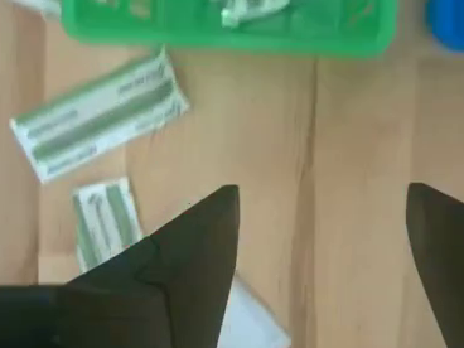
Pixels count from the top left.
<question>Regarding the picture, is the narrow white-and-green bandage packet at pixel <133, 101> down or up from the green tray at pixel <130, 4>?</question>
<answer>Down.</answer>
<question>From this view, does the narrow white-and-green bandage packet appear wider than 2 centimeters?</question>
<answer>Yes.</answer>
